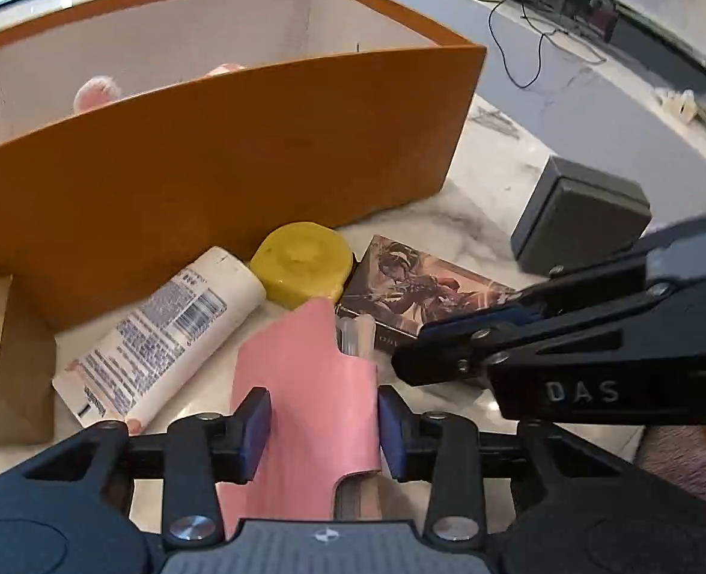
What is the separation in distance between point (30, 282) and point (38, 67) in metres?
0.22

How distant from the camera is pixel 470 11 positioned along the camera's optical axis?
1221 millimetres

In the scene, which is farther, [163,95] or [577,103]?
[577,103]

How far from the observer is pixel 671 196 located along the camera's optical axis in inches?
36.22

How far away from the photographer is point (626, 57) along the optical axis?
3.849 ft

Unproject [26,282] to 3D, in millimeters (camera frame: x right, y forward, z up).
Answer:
(-156, 174, 3)

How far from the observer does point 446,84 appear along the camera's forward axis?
24.6cm

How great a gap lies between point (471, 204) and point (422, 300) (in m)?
0.13

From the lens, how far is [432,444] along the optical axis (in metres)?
0.10

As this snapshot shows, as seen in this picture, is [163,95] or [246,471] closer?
[246,471]

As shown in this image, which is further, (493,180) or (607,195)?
(493,180)

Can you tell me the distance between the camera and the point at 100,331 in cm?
21.6

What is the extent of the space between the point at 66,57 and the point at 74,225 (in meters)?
0.21

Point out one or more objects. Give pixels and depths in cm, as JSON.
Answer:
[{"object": "orange box", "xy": [228, 172], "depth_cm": 20.6}, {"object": "pink notebook", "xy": [309, 400], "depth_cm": 13.7}, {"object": "bench", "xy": [474, 214], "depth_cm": 32.1}]

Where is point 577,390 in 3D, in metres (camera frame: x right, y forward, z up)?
(0.056, 0.100, -0.025)

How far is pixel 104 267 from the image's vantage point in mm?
199

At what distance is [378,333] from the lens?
0.728 ft

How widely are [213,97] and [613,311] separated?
17.0cm
